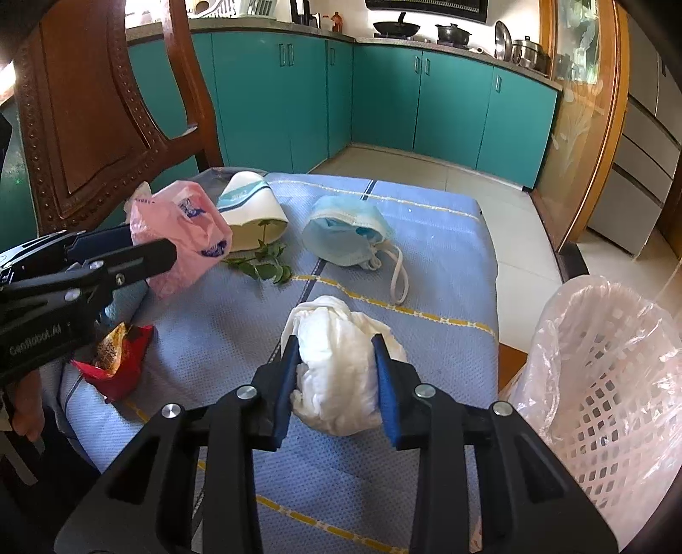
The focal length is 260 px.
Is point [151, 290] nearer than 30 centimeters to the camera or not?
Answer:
Yes
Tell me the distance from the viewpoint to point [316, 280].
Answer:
20.7 centimeters
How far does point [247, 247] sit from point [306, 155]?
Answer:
108.8 centimeters
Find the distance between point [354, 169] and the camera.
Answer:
136.4 centimeters
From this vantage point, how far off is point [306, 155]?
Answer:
117.0 centimeters
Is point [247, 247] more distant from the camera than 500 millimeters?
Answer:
No
